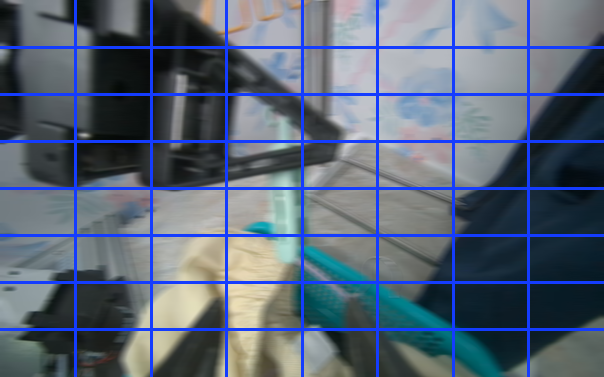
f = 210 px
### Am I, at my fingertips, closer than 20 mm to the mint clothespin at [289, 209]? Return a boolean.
false

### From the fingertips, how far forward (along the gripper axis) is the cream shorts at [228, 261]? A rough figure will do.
160 mm

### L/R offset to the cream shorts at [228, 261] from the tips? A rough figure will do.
left: 86 mm

